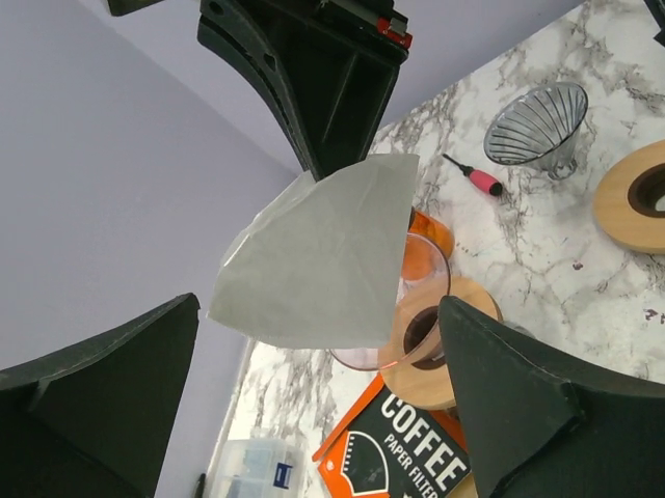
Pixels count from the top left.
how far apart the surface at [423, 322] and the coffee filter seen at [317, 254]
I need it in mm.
The estimated distance from the coffee filter seen at [317, 254] to the surface at [423, 322] is 207 millimetres.

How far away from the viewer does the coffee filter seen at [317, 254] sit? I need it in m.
From the lens, the coffee filter seen at [317, 254] is about 0.195 metres away.

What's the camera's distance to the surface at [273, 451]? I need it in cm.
From the lens, the surface at [273, 451] is about 51.1 centimetres away.

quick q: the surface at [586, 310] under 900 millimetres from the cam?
Yes

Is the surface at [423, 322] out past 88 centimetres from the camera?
No

